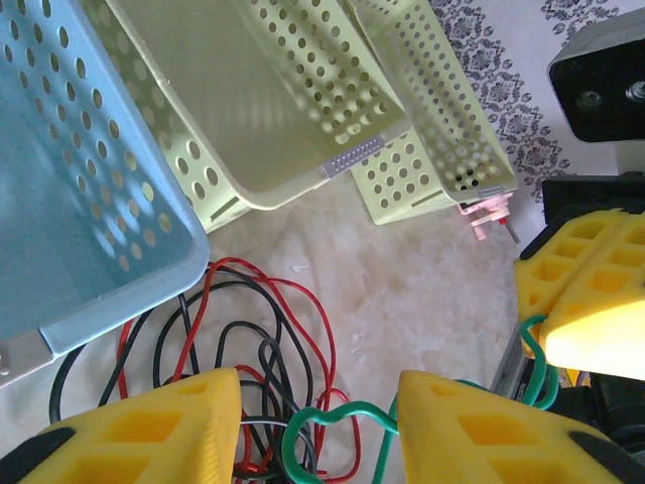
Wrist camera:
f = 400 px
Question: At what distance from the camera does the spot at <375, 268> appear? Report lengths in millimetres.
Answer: about 362 millimetres

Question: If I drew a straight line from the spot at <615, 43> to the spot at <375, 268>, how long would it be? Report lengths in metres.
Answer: about 0.248 metres

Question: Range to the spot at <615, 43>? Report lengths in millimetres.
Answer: about 137 millimetres

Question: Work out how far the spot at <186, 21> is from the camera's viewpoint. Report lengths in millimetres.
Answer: about 315 millimetres

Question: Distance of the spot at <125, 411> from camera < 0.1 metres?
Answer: yes

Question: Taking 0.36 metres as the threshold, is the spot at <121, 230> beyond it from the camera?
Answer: no

